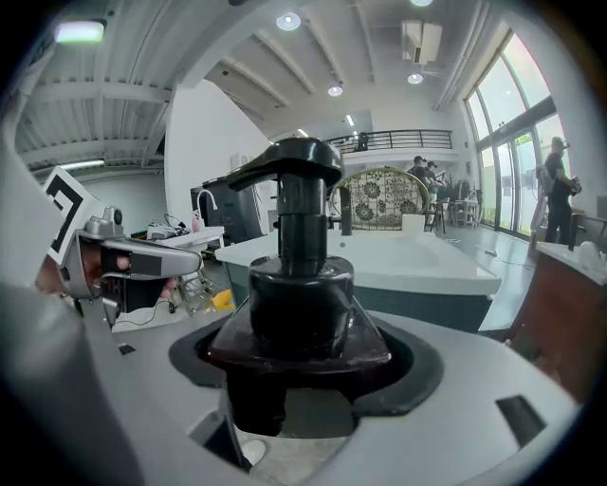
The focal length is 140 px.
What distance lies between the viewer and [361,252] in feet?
1.217

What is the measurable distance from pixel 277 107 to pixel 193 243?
743.4 centimetres

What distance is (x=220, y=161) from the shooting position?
2.434 m

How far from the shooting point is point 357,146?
200.23 inches

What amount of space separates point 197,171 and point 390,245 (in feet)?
9.331

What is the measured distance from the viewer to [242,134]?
9.373ft

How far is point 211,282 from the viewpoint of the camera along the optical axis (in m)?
1.297

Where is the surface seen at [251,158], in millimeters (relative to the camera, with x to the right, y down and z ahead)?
(-1133, -1912, 2967)

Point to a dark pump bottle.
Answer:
(299, 286)

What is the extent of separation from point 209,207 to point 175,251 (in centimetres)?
176.9

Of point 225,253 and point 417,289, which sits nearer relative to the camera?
point 417,289

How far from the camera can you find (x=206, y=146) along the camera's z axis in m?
2.088

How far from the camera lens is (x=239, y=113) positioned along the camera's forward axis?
2.690 metres

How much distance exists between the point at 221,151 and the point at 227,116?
975 millimetres

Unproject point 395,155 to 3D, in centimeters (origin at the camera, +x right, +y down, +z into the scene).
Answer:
(349.5, -316.2, 429.1)

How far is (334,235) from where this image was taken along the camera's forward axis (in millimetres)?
564

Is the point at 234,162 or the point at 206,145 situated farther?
the point at 234,162

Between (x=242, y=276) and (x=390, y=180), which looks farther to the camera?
(x=390, y=180)
